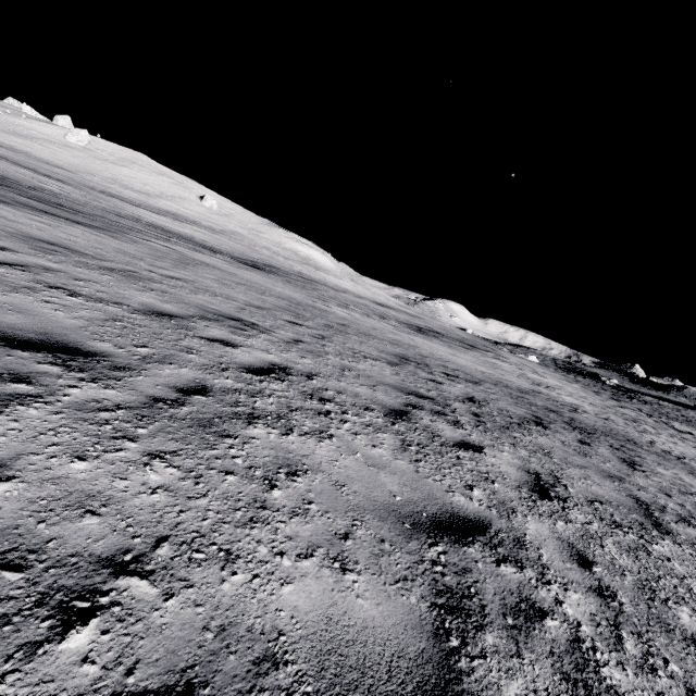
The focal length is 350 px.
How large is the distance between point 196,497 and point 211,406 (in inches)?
51.5

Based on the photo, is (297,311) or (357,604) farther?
(297,311)

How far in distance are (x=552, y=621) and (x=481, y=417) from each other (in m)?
5.22

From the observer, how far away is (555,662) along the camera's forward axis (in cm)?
205

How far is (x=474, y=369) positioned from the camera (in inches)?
631

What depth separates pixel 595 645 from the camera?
7.57 feet

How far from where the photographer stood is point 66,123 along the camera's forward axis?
7756 cm

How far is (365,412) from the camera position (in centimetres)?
491

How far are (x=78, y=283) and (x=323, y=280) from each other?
48220mm

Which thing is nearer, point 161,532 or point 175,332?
point 161,532

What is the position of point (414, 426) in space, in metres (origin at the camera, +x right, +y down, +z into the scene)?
(0.99, 1.16, 5.14)

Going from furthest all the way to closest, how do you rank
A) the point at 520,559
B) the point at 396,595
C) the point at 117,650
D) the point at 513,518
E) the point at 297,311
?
the point at 297,311 → the point at 513,518 → the point at 520,559 → the point at 396,595 → the point at 117,650

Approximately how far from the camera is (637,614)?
2.81 meters

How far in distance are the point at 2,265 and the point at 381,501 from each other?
6088 mm

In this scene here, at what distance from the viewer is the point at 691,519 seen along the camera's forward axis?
6070mm

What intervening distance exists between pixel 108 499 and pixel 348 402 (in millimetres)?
3364

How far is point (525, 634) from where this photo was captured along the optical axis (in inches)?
85.4

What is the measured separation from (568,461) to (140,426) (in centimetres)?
716

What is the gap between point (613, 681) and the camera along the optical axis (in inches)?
82.0

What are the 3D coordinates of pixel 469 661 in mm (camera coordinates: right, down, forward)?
(642, 1660, 1842)

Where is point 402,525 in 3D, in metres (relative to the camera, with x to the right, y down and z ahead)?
(0.43, 1.40, 2.75)

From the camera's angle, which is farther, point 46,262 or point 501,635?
point 46,262

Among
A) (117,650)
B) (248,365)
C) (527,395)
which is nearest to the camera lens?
(117,650)
